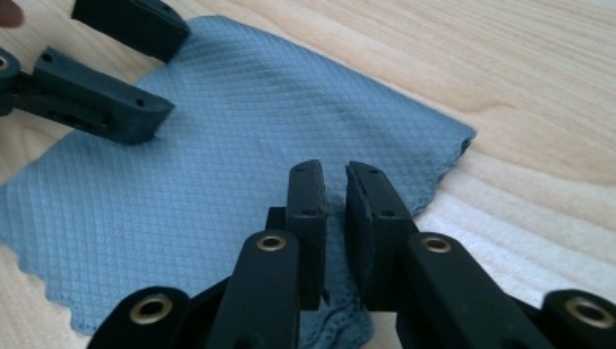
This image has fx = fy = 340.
Prompt: Which lies at a shorter distance from the camera: the cloth seen at (232, 163) or the surface at (296, 199)? Return JSON.
Response: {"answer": "surface at (296, 199)"}

Prompt: Between the surface at (597, 22) and the surface at (575, 283), what's closest to the camera? Return JSON.
Response: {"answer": "surface at (575, 283)"}

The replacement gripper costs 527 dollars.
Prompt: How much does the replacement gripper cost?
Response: 527 dollars.

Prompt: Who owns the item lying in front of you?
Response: I can't tell from the photo.

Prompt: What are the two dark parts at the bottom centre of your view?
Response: My gripper's fingers.

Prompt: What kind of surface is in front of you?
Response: It is a light surface with a wood-grain look.

